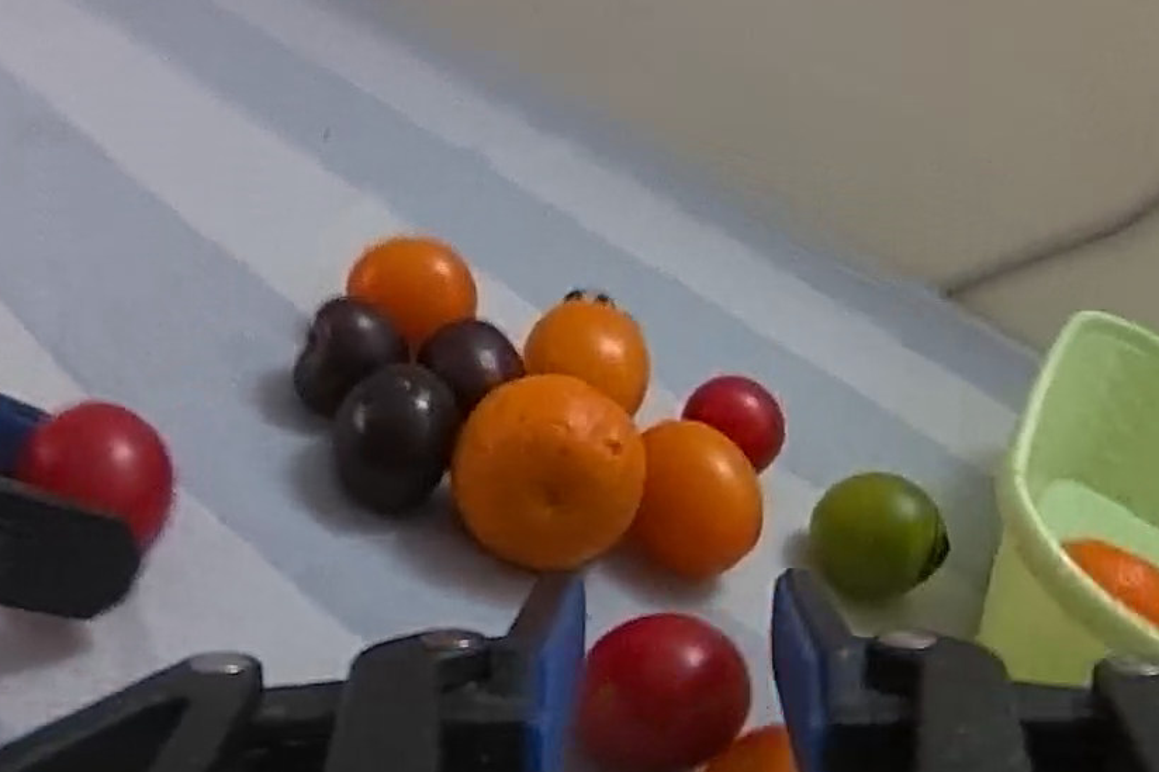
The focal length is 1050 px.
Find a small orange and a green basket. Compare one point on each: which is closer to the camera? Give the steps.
Small orange: pixel (585, 335), depth ≈ 24.4 cm
Green basket: pixel (1132, 449), depth ≈ 32.0 cm
Depths: 24.4 < 32.0
Closer: small orange
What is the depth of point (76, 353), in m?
0.206
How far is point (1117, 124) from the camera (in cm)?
39.6
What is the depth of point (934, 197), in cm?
44.0
